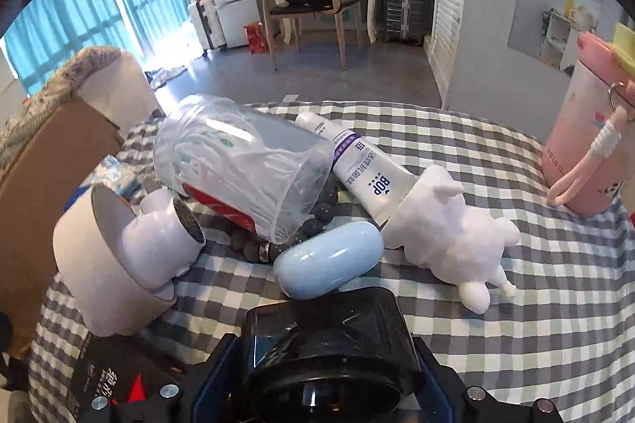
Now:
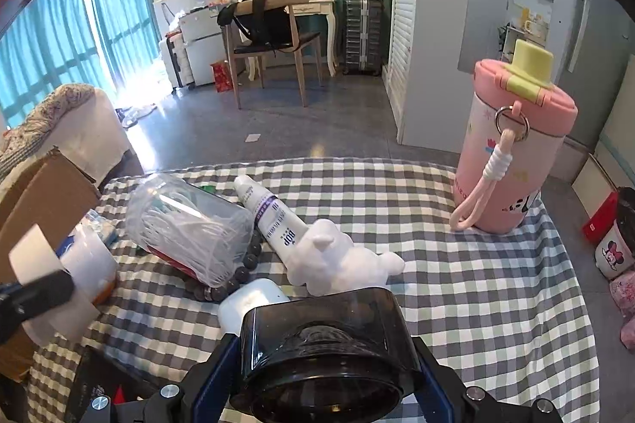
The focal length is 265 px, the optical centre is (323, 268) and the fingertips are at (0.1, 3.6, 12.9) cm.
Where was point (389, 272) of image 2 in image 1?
[506, 242]
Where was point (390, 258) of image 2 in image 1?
[506, 226]
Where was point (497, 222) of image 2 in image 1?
[587, 203]
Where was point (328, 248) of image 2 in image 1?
[448, 201]
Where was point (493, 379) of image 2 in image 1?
[584, 378]
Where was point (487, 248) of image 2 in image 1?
[579, 230]
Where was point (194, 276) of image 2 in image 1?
[249, 226]
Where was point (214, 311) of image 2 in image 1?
[272, 276]
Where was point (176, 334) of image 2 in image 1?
[217, 307]
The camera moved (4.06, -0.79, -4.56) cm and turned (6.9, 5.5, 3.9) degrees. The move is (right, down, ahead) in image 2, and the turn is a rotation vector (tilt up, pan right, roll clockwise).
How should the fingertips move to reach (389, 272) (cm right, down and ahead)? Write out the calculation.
In image 1: (506, 242)
Lens distortion: too large to triangulate
Estimated depth ≈ 16.8 cm
Right of the camera = (x − centre x) × depth ÷ focal length = (389 − 323) × 16.8 ÷ 265 = 4.2 cm
Down from the camera = (y − centre y) × depth ÷ focal length = (272 − 268) × 16.8 ÷ 265 = 0.3 cm
From the fingertips = (right, down, depth) − fingertips = (4.2, 0.3, 16.8) − (0.1, 3.6, 12.9) = (4.1, -3.3, 3.9) cm
Between the fingers? no
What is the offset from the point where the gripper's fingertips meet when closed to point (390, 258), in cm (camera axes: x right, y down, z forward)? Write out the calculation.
In image 1: (506, 226)
Lens distortion: too large to triangulate
Estimated depth ≈ 17.0 cm
Right of the camera = (x − centre x) × depth ÷ focal length = (390 − 323) × 17.0 ÷ 265 = 4.3 cm
Down from the camera = (y − centre y) × depth ÷ focal length = (258 − 268) × 17.0 ÷ 265 = -0.6 cm
From the fingertips = (right, down, depth) − fingertips = (4.3, -0.6, 17.0) − (0.1, 3.6, 12.9) = (4.2, -4.2, 4.1) cm
Between the fingers? no
